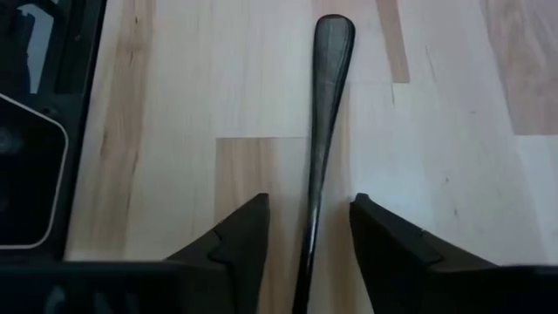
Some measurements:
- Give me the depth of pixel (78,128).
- ~0.11 m
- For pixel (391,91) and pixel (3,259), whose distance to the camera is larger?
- Pixel (391,91)
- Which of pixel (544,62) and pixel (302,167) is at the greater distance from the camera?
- Pixel (544,62)
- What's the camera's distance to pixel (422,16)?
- ~0.14 m
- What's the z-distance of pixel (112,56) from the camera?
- ~0.12 m
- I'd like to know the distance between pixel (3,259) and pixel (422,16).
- ~0.19 m
